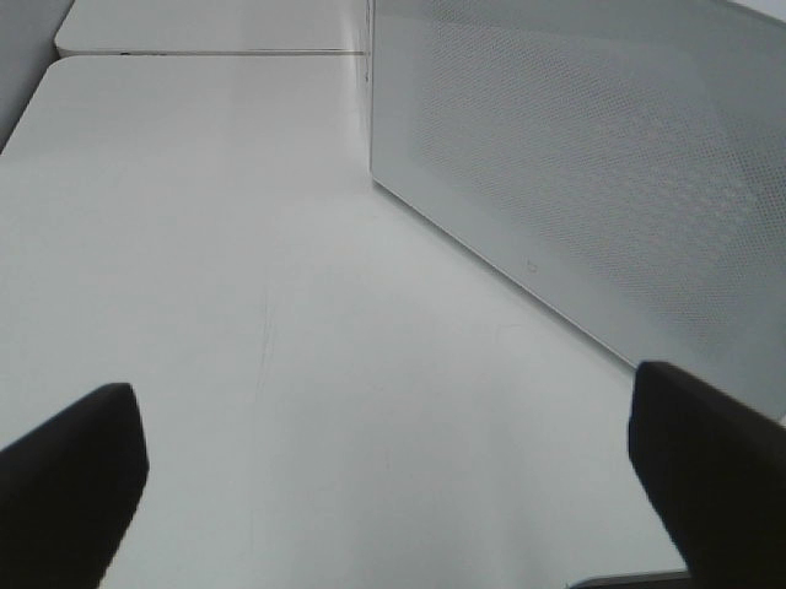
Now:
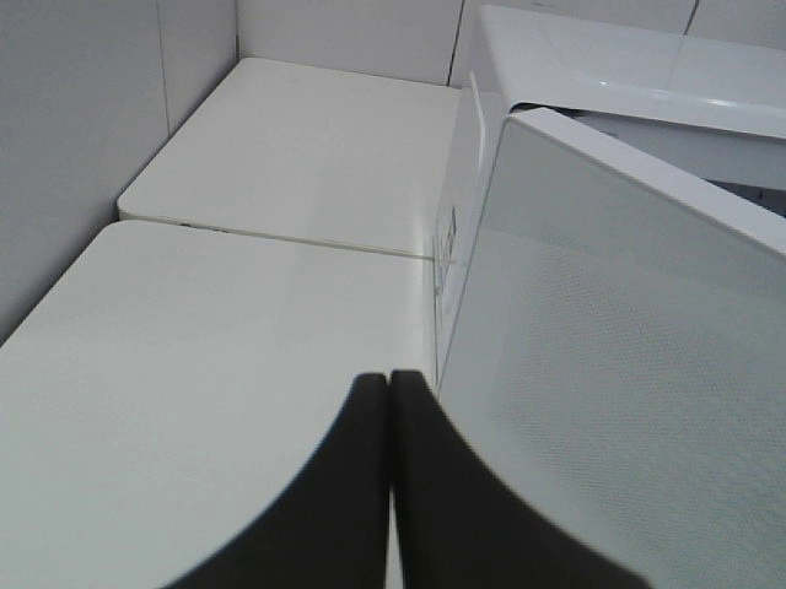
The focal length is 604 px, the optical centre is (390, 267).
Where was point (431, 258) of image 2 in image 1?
[362, 52]
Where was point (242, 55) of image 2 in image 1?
out of view
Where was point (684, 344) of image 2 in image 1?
[532, 50]
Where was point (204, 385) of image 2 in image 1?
[174, 182]
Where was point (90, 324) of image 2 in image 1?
[61, 148]
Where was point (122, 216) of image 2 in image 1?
[62, 54]
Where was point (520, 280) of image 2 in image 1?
[414, 31]
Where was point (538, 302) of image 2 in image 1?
[430, 47]
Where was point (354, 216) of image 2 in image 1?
[284, 24]
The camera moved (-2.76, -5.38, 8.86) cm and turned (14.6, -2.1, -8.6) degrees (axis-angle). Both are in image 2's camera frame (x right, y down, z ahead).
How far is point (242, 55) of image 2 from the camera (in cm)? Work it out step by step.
Same point in image 1: out of view, so can't triangulate
Estimated depth ≈ 113.7 cm
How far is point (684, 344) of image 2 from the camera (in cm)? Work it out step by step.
Same point in image 1: (532, 50)
Lens distortion: small
Without the rotation = (532, 50) rotated by (-14.6, 2.1, 8.6) degrees = (566, 234)
Parallax in x = 566 - 684 = -118 px
Pixels from centre = 566 - 390 = 176 px
Depth = (focal length * move right - pixels from centre * move ahead) / parallax = (604 * (-2.76) - 176 * 8.86) / (-118) = (-1667.04 - 1559.36) / (-118) = -3226.4 / (-118) = 27.3 cm
